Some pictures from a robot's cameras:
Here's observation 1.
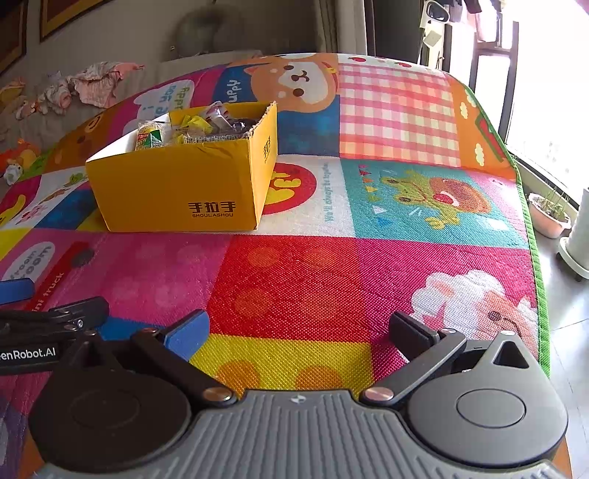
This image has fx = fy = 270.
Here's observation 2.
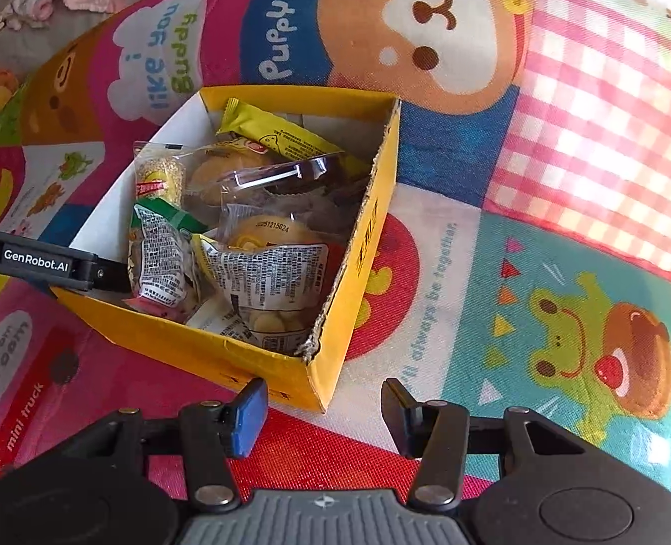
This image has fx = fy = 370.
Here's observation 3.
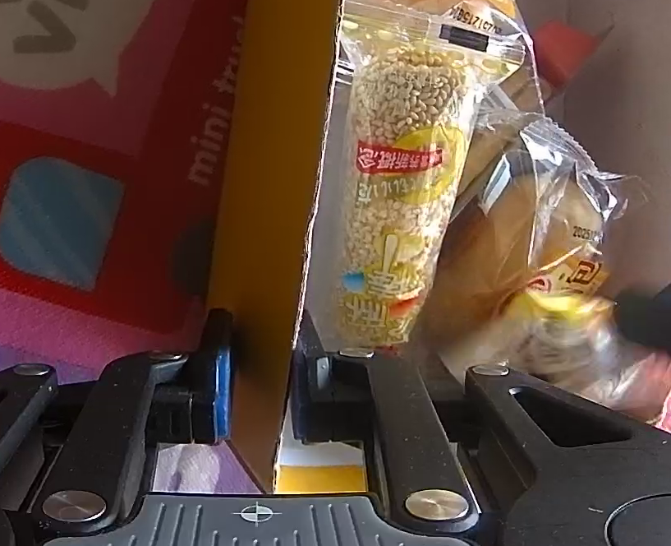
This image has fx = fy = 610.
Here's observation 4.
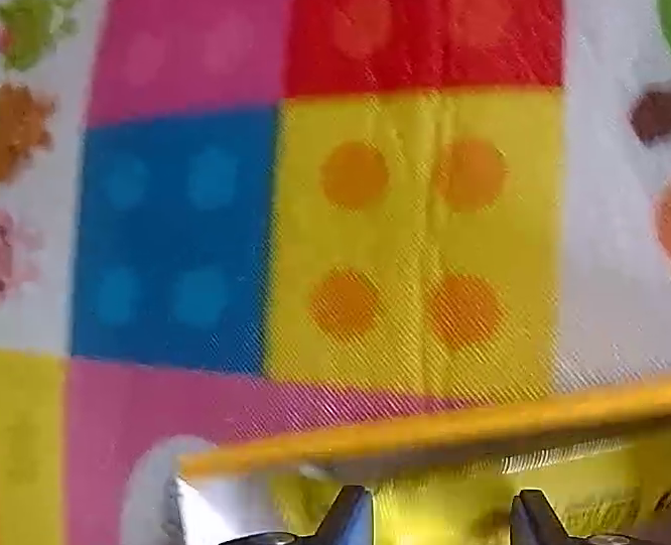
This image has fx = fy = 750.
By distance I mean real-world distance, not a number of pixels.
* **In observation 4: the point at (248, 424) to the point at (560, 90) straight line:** 155 millimeters.
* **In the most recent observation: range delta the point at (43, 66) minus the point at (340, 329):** 81 millimeters.
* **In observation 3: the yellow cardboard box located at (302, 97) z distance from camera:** 126 millimeters.
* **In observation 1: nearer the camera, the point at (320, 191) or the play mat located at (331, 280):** The play mat located at (331, 280).
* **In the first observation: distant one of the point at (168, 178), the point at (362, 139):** The point at (362, 139).
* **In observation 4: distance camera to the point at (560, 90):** 221 millimeters.
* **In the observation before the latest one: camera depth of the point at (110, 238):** 179 millimeters.
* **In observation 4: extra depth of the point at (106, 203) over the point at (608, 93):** 86 millimeters.
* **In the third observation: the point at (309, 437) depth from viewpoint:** 108 millimeters.
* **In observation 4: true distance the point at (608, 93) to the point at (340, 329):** 116 millimeters.
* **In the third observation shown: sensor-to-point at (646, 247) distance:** 200 millimeters.
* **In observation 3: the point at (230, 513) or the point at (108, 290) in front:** The point at (230, 513).
